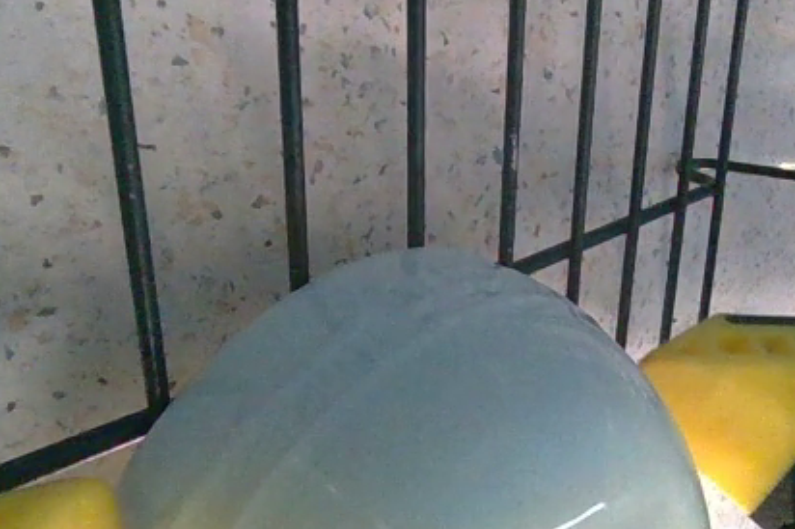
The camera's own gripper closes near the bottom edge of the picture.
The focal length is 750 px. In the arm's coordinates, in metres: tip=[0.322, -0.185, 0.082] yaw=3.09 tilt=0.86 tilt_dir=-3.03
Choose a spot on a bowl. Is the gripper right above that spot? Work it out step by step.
Bowl: pixel (411, 504)
Where the gripper would land: (479, 526)
Error right in the image ≈ -0.008 m
Error up in the image ≈ 0.007 m
Image right, in the arm's axes = (cos(yaw), sin(yaw)) = (cos(3.09), sin(3.09)) = (-0.999, 0.052)
Image up, in the arm's axes = (-sin(yaw), cos(yaw)) = (-0.052, -0.999)
Move = error right × image right + error up × image up = -0.008 × (-0.999, 0.052) + 0.007 × (-0.052, -0.999) = (0.008, -0.007) m
New position = tip + move = (0.322, -0.185) + (0.008, -0.007) = (0.330, -0.192) m
Distance to move = √(0.008² + (-0.007)²) = 0.011 m
Lined up (within 0.02 m)? 0.011 < 0.02, so yes
